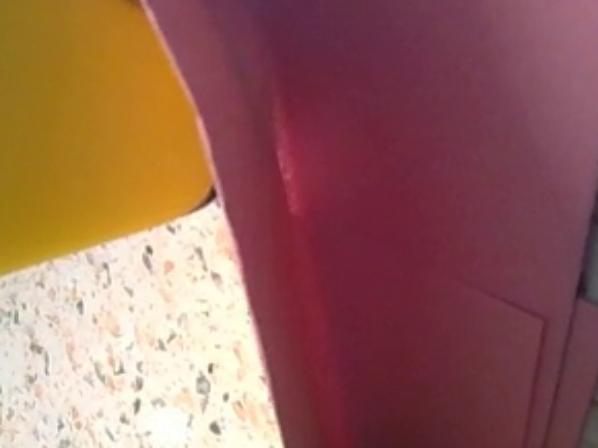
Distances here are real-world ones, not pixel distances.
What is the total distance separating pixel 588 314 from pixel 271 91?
1.70 inches

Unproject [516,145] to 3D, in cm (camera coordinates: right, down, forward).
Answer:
(2.1, -0.8, 7.7)

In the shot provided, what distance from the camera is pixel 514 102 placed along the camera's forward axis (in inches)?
3.02

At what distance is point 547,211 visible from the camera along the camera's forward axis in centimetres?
7.6

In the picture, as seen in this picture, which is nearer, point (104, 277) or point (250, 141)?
point (250, 141)

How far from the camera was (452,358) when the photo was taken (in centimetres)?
8.5

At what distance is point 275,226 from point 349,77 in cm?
1.8

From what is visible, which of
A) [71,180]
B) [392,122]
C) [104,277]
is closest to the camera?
[71,180]

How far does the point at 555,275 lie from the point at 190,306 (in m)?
0.06

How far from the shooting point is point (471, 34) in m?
0.08

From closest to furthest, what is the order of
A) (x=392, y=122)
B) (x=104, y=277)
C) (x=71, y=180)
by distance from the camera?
1. (x=71, y=180)
2. (x=392, y=122)
3. (x=104, y=277)

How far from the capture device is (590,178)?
7.3 centimetres

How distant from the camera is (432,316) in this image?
86mm

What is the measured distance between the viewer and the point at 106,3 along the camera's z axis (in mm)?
60

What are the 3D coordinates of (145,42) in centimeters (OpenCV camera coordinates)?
(-1.2, -1.4, 6.2)

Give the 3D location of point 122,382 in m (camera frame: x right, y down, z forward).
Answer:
(-0.029, 0.026, 0.134)

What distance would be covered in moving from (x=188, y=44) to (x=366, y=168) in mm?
27

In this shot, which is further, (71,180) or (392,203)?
(392,203)

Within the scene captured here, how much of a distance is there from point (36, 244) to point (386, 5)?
0.04m

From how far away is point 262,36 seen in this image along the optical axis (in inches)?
3.77

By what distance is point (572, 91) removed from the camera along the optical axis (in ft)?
0.24

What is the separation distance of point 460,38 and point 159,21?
0.03m

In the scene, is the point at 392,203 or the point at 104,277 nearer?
the point at 392,203
